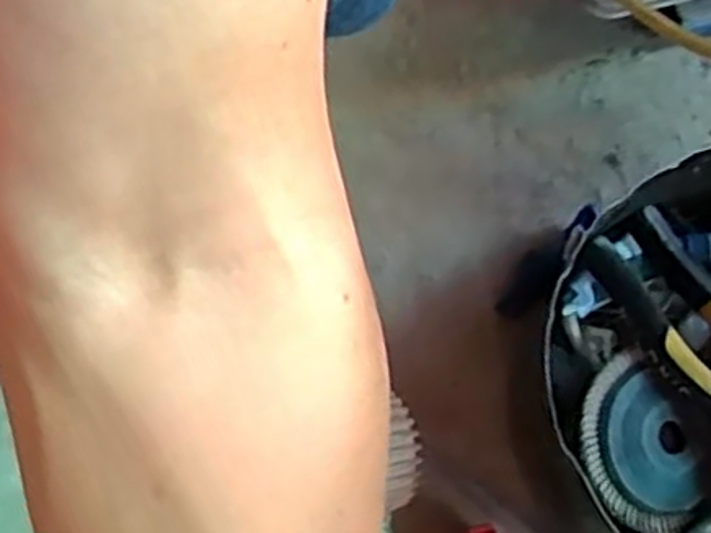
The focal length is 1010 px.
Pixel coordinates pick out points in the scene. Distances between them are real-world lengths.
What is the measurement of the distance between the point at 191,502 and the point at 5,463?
0.32 meters

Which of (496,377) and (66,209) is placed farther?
(496,377)

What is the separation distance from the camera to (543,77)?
62.0cm

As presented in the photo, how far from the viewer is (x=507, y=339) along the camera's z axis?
1.790ft

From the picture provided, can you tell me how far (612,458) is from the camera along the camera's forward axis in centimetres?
47.7

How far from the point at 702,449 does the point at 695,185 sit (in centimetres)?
14.0

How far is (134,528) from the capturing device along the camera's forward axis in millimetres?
246

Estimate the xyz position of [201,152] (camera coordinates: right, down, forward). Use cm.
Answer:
(-3.2, -2.3, 21.1)

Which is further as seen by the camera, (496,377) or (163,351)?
(496,377)

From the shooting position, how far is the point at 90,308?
0.23 meters

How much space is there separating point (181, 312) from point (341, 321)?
0.04m

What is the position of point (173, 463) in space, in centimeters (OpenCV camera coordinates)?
(-4.4, 4.7, 23.8)

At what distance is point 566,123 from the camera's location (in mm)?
613

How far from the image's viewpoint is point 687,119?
0.62m

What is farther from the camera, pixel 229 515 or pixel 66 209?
pixel 229 515

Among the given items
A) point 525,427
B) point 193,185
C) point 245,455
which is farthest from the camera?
point 525,427

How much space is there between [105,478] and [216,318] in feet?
0.17

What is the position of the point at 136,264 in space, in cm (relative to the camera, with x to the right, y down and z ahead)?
(-4.9, 0.0, 22.6)

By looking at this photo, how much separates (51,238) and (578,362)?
0.34 meters

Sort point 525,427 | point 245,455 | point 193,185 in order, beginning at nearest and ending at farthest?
point 193,185 < point 245,455 < point 525,427

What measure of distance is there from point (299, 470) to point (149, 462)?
0.04m

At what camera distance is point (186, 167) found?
0.697ft

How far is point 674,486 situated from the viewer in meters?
0.48
